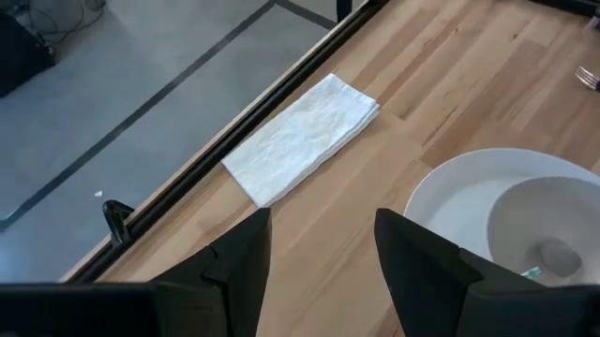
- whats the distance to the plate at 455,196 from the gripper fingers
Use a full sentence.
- From the fingertips, the distance to the plate at 455,196 comes to 34.4 cm.
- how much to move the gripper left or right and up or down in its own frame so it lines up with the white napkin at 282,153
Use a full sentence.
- In gripper coordinates, pointing the fingers straight at the white napkin at 282,153 calls for a shift of 4.1 cm left and 7.8 cm down.
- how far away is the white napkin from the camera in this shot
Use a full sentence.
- Along the camera's viewing axis, the white napkin is 46.3 cm out.
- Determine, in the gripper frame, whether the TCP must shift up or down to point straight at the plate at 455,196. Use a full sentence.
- To aim directly at the plate at 455,196, the end effector must shift, in its own frame, down.
